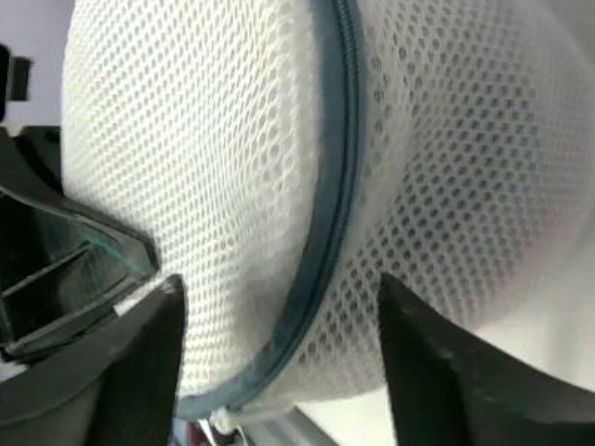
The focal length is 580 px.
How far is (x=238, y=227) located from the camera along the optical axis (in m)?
0.147

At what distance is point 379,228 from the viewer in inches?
5.58

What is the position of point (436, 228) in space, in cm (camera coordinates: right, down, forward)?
(3.6, 0.2, 15.1)

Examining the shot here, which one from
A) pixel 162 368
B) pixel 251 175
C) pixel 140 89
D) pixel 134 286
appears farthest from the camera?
pixel 134 286

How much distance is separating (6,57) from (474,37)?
0.746 feet

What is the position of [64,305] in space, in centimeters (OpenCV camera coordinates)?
(-9.2, 3.3, 22.6)

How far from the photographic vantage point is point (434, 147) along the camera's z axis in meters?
0.147

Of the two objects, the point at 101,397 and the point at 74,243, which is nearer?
the point at 101,397

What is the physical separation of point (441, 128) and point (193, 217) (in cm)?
7.3

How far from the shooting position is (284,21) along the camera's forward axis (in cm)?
12.6

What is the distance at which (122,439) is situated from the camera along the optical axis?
0.091 meters

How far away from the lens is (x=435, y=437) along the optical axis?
0.096m

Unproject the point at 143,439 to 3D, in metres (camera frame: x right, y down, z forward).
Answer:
(-0.028, 0.039, 0.105)

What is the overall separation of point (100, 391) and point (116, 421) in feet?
0.034

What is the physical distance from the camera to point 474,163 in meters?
0.155

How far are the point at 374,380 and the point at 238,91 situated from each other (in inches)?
3.46

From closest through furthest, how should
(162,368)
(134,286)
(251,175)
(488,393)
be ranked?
(488,393) < (162,368) < (251,175) < (134,286)

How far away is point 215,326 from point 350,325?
3.6cm

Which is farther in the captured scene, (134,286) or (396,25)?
(134,286)

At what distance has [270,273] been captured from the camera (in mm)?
138

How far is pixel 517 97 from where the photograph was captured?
6.36 inches

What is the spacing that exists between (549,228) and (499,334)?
0.282 ft

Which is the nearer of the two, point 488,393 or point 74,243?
point 488,393
